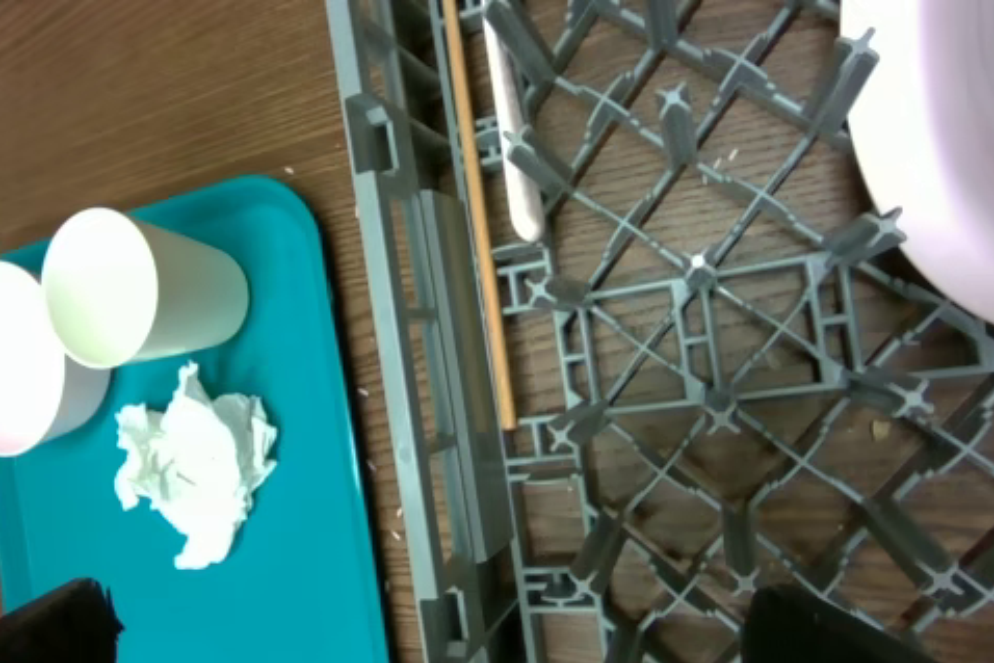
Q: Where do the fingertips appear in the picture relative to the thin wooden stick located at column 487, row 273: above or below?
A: The fingertips appear below the thin wooden stick located at column 487, row 273 in the picture.
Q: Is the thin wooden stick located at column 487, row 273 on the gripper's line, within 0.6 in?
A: No
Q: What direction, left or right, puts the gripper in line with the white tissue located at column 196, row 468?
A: The white tissue located at column 196, row 468 lies to the gripper's left.
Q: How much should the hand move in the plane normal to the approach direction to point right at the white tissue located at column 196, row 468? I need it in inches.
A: To center the white tissue located at column 196, row 468 on the tool axis, the gripper moves 5.2 in left and 5.4 in down.
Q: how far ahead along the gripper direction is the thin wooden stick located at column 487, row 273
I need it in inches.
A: Along the gripper's pointing direction, the thin wooden stick located at column 487, row 273 lies ahead of the fingertips by 9.1 in.
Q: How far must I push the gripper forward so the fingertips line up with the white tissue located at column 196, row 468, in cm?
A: Projected onto the approach axis, the distance from the fingertips to the white tissue located at column 196, row 468 comes to 25.0 cm.
